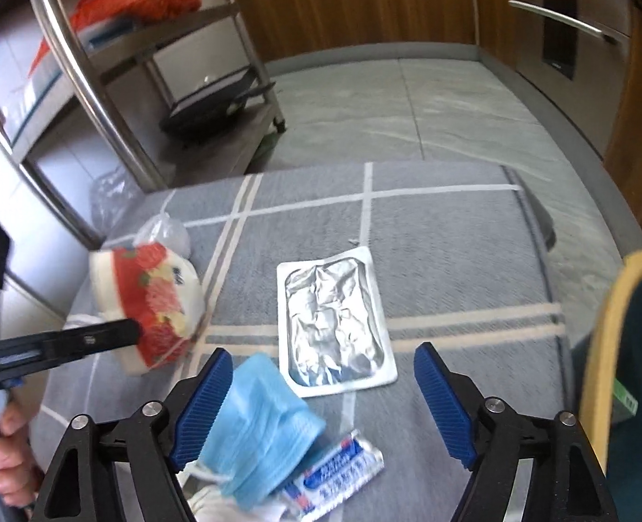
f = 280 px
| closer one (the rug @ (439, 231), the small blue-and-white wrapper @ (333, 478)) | the small blue-and-white wrapper |
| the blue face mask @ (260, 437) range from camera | 11.4 centimetres |
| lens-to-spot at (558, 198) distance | 45.4 centimetres |
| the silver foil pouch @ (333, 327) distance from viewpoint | 17.4 centimetres |
